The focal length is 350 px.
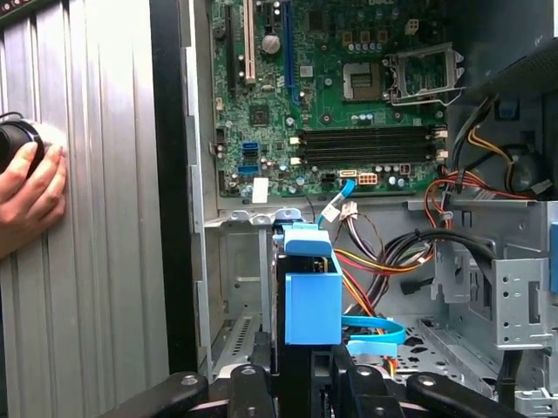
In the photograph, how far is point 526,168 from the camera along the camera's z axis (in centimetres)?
36.6

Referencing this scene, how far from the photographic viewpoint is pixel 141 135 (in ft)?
1.301

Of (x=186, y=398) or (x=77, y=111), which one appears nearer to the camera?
(x=186, y=398)

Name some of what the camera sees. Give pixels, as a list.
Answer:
- loose cables [384,260]

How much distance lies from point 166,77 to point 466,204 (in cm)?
27.4

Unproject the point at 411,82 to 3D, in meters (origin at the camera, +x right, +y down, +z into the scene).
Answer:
(0.139, -0.138, 0.359)

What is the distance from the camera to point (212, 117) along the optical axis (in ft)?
1.213

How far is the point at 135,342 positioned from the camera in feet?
1.337

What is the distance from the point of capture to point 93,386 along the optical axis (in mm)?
411

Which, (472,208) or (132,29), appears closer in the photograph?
(472,208)

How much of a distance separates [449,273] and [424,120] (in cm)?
16.0

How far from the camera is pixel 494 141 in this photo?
0.370 m

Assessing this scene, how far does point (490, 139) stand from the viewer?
37.0 centimetres

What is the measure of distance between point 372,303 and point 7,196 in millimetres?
380

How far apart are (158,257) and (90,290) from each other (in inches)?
3.64

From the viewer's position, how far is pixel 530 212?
235 millimetres

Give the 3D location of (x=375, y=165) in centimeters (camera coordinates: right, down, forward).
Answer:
(10.2, -5.2, 36.4)

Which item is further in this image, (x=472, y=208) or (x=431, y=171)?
(x=431, y=171)
